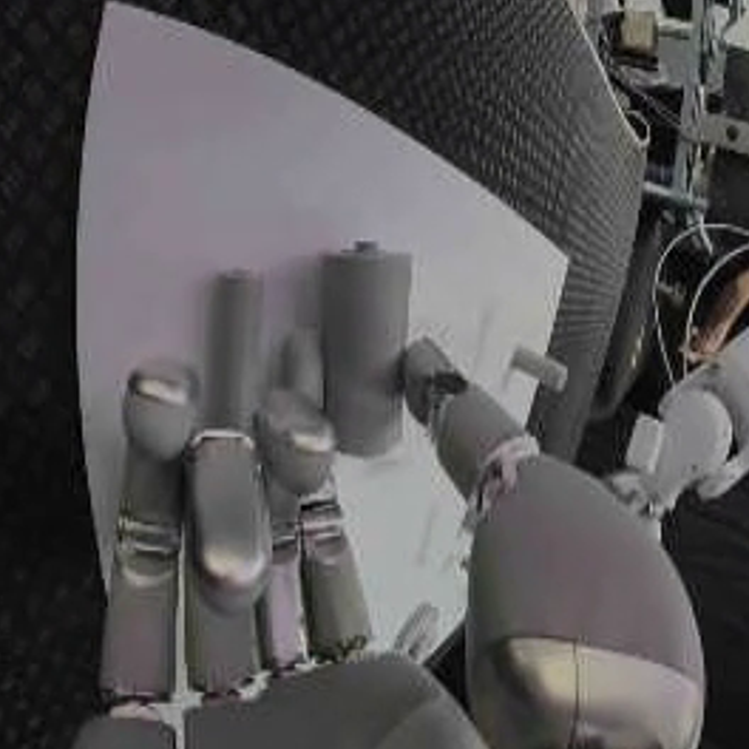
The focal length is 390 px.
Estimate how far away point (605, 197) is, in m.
0.391
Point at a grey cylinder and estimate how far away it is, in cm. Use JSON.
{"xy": [364, 344], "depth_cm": 13.8}
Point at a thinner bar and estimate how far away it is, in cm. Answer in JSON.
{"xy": [239, 324], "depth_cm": 11.1}
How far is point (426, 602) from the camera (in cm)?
33.9
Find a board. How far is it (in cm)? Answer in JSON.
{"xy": [174, 154], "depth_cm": 9.1}
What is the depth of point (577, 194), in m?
0.319
